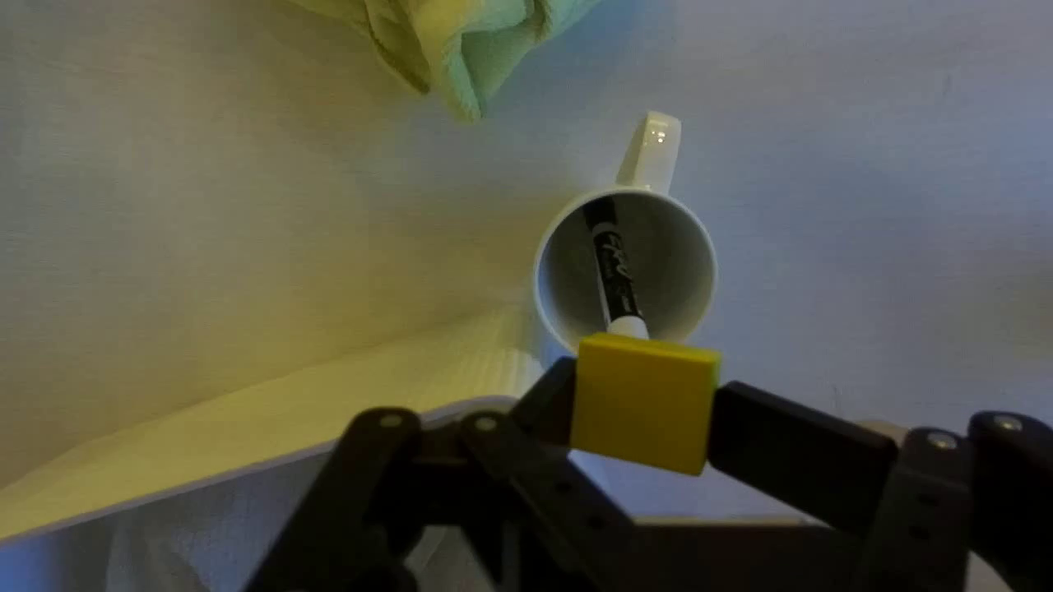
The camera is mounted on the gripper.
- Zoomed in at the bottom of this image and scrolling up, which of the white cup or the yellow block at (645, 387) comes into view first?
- The yellow block.
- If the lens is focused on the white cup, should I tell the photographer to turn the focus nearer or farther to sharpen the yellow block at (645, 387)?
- Nearer.
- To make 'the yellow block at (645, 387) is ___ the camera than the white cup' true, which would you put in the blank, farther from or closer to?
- Closer to.
